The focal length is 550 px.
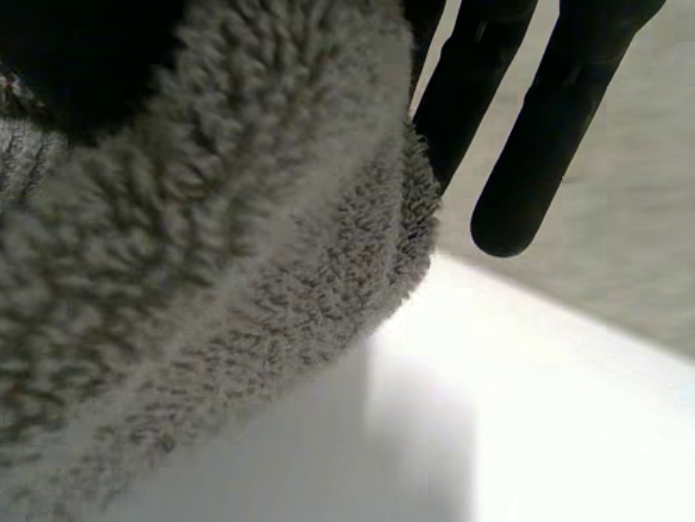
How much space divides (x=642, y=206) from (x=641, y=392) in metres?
0.197

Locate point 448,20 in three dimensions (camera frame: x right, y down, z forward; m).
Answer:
(0.092, -0.219, 0.494)

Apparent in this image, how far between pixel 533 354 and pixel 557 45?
27.3 cm

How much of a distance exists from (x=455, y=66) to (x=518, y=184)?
0.035 m

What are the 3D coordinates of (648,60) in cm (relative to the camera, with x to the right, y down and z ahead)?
(25.4, -16.9, 46.2)

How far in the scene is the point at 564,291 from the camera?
0.526m

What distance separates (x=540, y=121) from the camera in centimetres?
12.1

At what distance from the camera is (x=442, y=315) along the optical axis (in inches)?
14.38

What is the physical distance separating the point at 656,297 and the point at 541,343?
0.623ft

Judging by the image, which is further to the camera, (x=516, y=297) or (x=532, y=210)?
(x=516, y=297)

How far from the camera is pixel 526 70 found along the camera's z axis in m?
0.486

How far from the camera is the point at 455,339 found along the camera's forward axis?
33.4 centimetres

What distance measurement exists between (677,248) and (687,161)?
0.076m

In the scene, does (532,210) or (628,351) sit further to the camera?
(628,351)

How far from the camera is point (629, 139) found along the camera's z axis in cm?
48.0

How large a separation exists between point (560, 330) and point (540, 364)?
0.330 ft

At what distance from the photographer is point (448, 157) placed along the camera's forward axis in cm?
14.4

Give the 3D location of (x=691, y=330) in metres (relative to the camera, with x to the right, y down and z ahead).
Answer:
(0.312, 0.063, 0.506)

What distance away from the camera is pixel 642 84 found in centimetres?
46.8

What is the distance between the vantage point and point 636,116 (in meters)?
0.475
